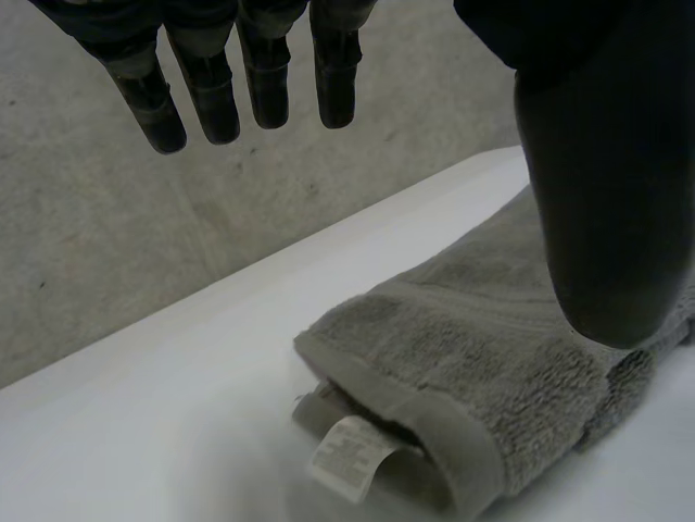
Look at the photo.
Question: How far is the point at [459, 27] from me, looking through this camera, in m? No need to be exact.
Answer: 0.90 m or so.

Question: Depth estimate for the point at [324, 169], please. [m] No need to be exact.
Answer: Roughly 0.76 m.

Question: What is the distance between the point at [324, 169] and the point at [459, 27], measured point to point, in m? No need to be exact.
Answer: 0.46 m or so.

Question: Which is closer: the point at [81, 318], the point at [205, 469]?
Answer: The point at [205, 469] is closer.

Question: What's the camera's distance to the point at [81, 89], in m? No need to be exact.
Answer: 0.56 m or so.

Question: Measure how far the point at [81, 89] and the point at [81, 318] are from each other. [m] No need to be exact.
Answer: I get 0.31 m.

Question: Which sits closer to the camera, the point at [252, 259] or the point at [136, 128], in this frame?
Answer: The point at [136, 128] is nearer.

